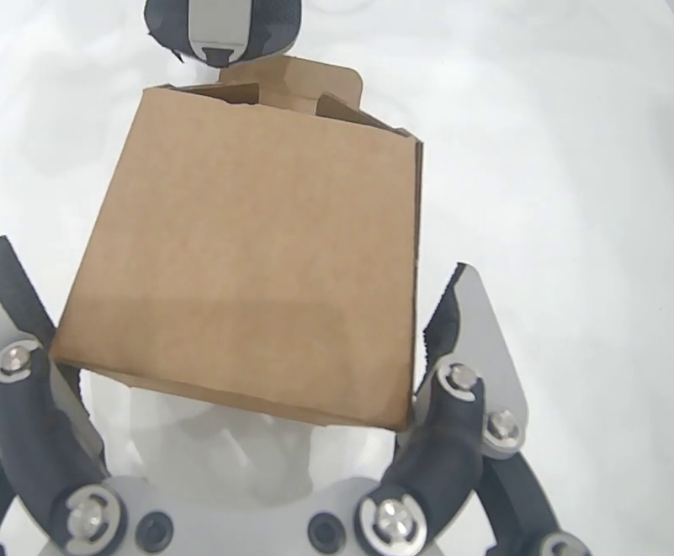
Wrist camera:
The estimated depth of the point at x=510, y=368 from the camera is 4 in.
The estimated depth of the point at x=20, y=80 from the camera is 7 in.
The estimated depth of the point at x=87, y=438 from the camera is 3 in.
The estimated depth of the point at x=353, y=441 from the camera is 7 in.
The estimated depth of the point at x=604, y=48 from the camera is 12 in.
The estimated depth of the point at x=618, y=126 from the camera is 10 in.
